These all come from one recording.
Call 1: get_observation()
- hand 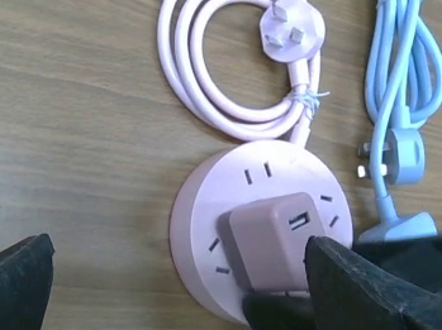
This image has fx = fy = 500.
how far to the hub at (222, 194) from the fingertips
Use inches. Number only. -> 4.1
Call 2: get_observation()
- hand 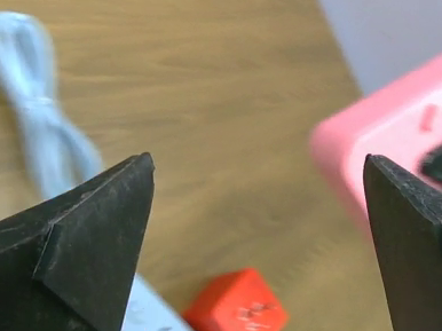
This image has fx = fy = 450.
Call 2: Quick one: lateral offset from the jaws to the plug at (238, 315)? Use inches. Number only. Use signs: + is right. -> -1.0
